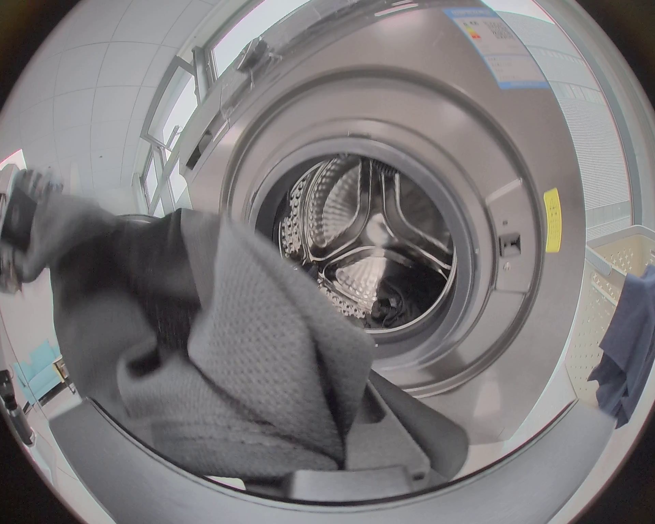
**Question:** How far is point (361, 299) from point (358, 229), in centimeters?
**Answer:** 21.4 cm

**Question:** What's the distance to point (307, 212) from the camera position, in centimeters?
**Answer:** 55.5 cm

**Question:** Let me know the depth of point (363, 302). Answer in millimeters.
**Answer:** 531 mm

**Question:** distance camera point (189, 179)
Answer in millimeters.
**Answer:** 297 mm

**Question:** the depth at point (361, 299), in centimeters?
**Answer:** 53.5 cm

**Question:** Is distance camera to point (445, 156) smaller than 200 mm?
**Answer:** yep

